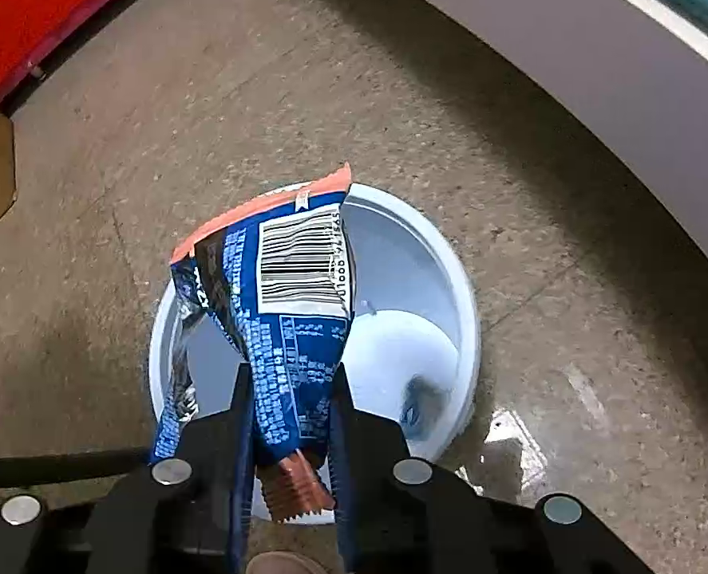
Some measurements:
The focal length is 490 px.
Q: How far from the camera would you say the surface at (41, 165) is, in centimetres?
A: The camera is 95.1 cm from the surface at (41, 165).
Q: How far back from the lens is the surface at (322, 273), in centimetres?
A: It's 11.6 cm away.
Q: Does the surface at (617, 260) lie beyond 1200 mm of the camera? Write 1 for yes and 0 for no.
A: 0
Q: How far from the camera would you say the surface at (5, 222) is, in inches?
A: Roughly 36.9 in.
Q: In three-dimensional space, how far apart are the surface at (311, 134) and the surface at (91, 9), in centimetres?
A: Estimated: 83.0 cm.
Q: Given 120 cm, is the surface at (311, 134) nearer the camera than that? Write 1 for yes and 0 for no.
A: 1
